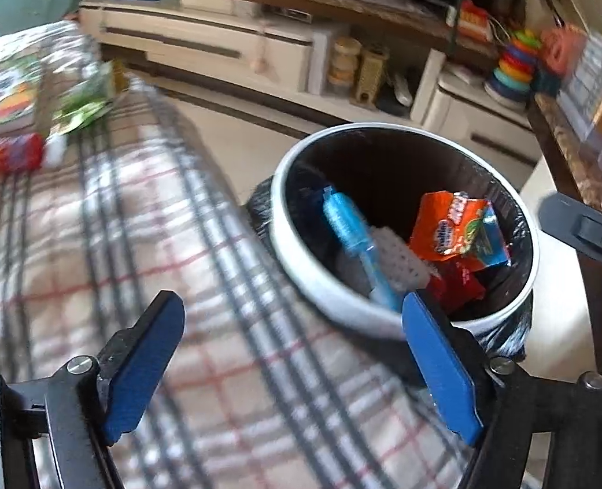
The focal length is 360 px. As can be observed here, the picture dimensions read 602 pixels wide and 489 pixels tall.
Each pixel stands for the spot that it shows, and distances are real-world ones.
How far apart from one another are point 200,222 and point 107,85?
20.0 cm

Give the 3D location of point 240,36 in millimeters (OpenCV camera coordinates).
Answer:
(-195, -673, 1009)

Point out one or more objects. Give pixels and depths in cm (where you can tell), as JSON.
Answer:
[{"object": "red wrapper", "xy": [455, 285], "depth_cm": 27.4}, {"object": "round trash bin", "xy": [307, 252]}, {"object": "plaid-covered sofa", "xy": [47, 284], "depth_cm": 17.8}, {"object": "blue plastic package", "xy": [354, 237], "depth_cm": 21.5}, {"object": "orange snack wrapper", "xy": [458, 234], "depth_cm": 25.6}]

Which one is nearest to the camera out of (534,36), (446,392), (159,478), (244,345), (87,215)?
(446,392)

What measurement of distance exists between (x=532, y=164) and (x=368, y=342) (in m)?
1.040

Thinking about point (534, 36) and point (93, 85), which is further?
point (534, 36)

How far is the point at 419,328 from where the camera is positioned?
0.099 meters

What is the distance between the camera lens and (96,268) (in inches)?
7.63

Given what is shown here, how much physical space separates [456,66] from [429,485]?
1.124 meters

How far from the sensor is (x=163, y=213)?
229mm

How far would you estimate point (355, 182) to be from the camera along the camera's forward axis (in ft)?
1.064

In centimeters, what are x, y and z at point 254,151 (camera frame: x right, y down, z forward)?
(-14.2, -28.5, 106.4)

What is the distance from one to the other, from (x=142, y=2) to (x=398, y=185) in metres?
1.357

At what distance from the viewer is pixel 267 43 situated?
999mm

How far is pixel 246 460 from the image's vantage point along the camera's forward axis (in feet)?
0.483

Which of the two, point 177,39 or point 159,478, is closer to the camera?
point 159,478

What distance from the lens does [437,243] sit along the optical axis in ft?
0.865

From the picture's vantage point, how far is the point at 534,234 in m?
0.227
